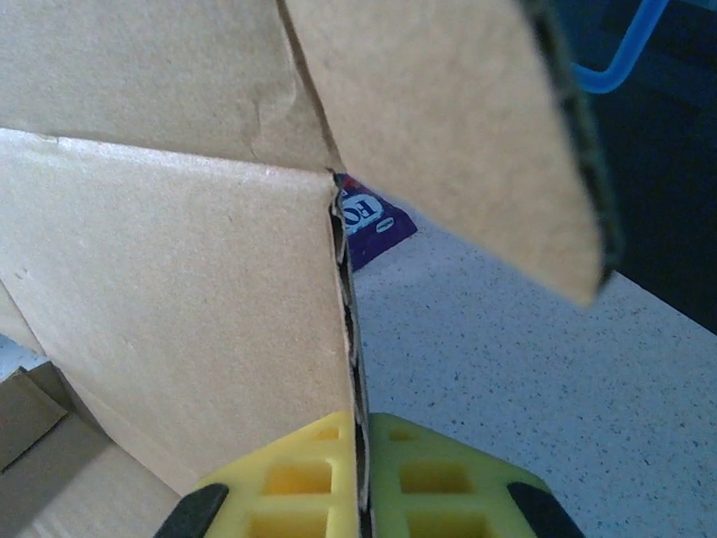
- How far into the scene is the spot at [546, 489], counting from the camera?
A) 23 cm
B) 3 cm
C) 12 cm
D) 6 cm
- D) 6 cm
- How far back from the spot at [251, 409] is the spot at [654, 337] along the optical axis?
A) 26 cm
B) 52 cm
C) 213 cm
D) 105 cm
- A) 26 cm
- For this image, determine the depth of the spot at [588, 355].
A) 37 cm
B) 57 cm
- A) 37 cm
